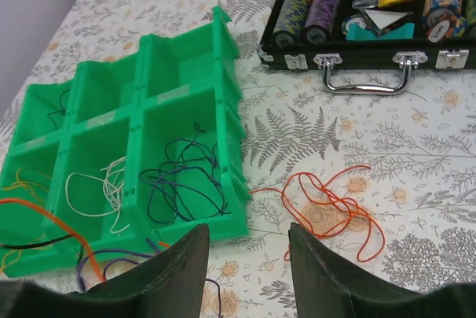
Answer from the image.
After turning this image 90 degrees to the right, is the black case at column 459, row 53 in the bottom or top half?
Bottom

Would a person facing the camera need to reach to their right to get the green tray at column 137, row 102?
Yes

